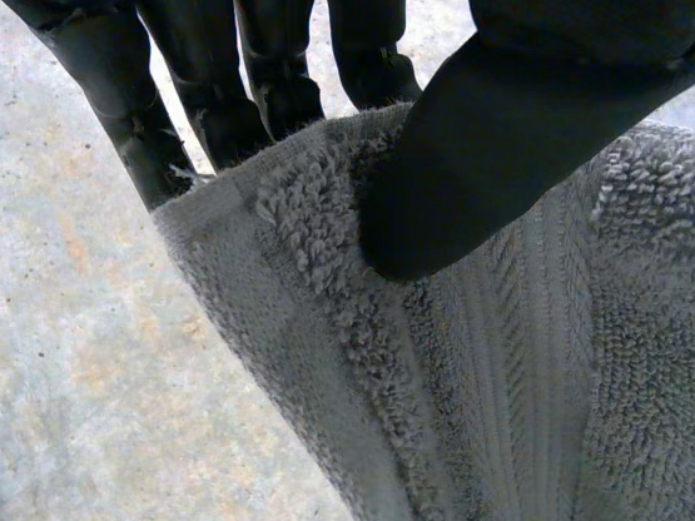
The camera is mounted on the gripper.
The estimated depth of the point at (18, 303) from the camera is 68.1 cm.
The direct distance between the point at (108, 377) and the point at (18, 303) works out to 16.7 cm.
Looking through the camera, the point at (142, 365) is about 68.0 cm away.
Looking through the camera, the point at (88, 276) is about 70.5 cm away.
